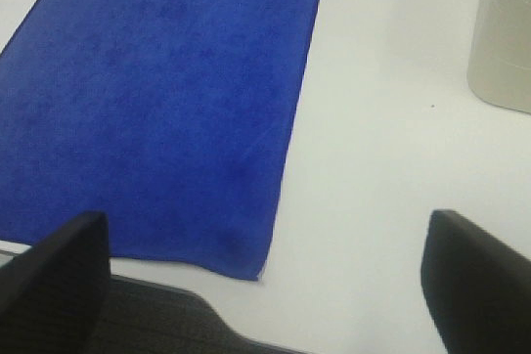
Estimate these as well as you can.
[INFO] the beige container @ column 524, row 48 distance (gripper tips): 15 in.
